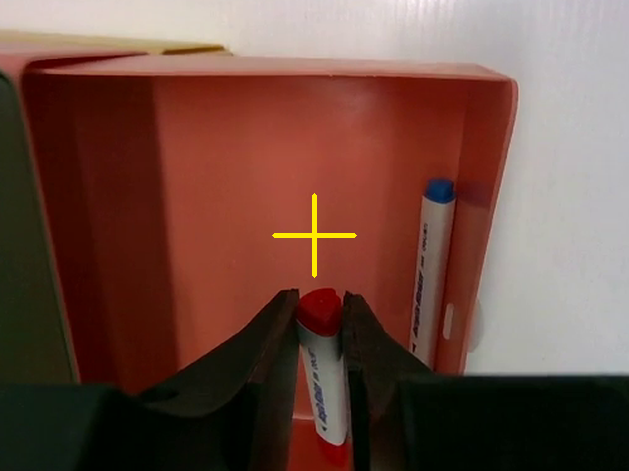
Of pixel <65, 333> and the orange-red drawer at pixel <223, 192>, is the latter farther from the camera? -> yes
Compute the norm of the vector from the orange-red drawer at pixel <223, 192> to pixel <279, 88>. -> 51 millimetres
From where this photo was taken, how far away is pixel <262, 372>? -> 85 millimetres
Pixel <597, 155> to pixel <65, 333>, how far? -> 248 millimetres
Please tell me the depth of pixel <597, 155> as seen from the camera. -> 241 millimetres
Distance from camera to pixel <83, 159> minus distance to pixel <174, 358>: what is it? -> -39 millimetres
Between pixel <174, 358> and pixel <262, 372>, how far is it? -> 184 millimetres
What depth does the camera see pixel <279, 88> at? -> 192 millimetres
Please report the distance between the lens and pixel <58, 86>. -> 178 millimetres
